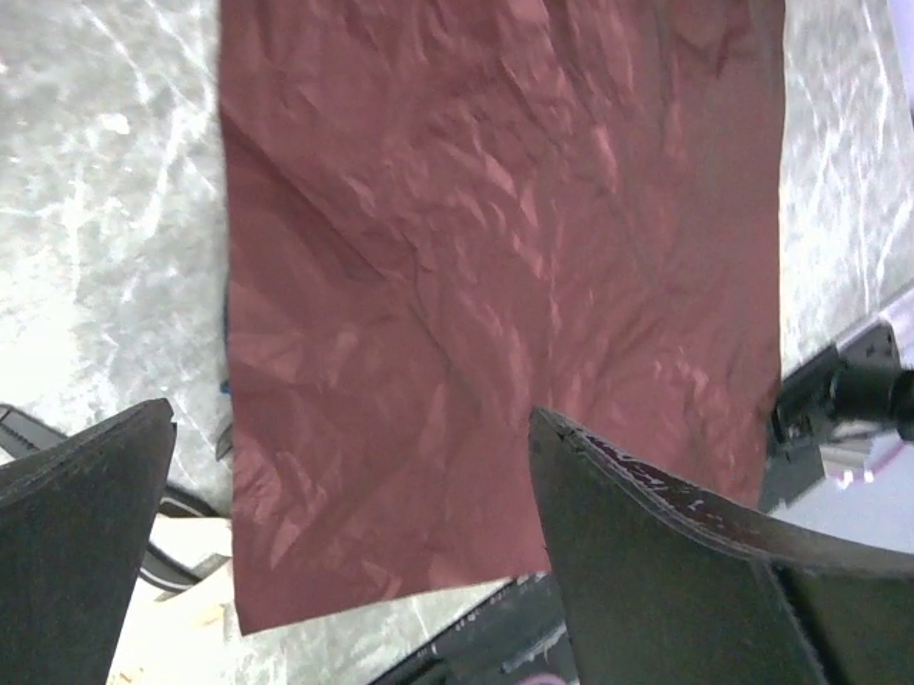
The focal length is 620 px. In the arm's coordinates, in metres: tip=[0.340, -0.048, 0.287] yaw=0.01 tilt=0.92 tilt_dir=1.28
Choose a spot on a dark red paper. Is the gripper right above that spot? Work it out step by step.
Dark red paper: pixel (503, 157)
Where the gripper would land: (211, 362)
Gap right in the image ≈ 0.220 m
Gap up in the image ≈ 0.158 m
Image right, in the arm's axes = (cos(yaw), sin(yaw)) = (cos(0.01), sin(0.01)) = (1.000, 0.010)
Image up, in the arm's axes = (-sin(yaw), cos(yaw)) = (-0.010, 1.000)
Move = gap right * image right + gap up * image up = 0.220 * (1.000, 0.010) + 0.158 * (-0.010, 1.000) = (0.218, 0.160) m
Target = tip + move = (0.340, -0.048) + (0.218, 0.160) = (0.558, 0.112) m
Length of the move = sqrt(0.218^2 + 0.160^2) = 0.270 m
Lined up (within 0.02 m)? 0.270 >= 0.02, so no
